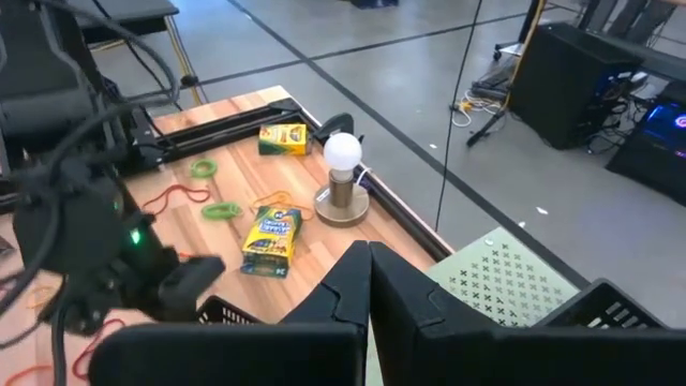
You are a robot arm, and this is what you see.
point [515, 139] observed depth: 2.268 meters
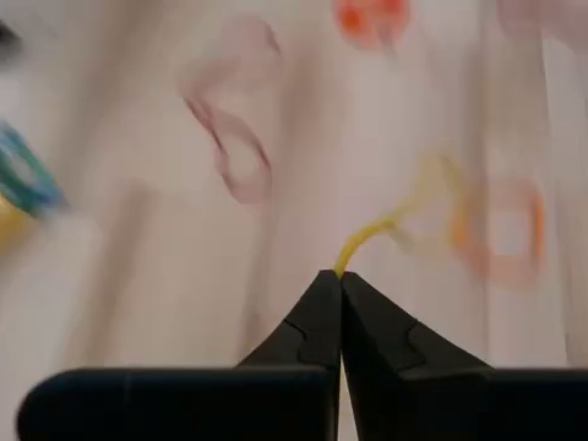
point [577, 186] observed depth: 0.255 meters
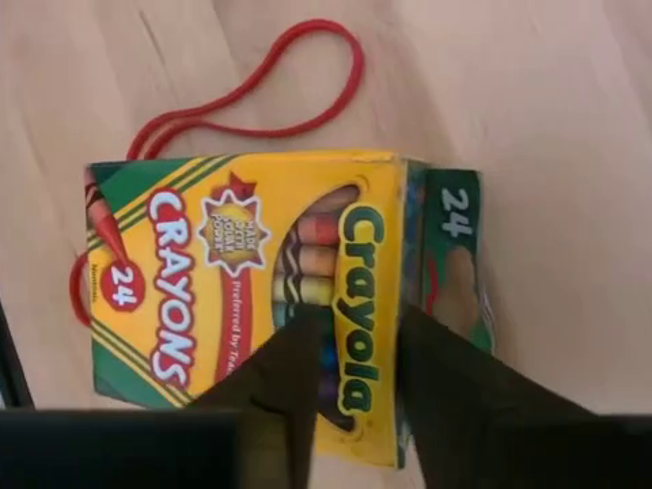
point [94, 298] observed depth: 0.125 meters
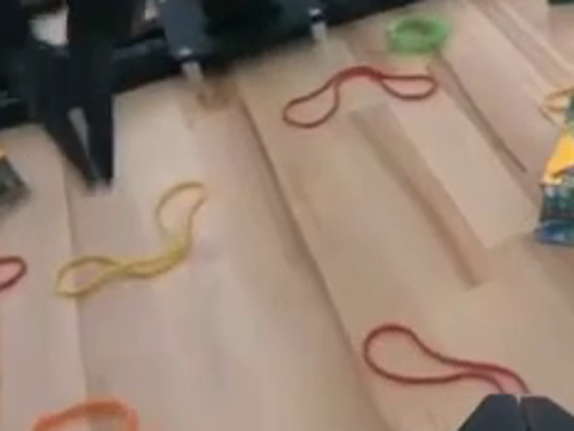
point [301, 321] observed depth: 0.447 meters
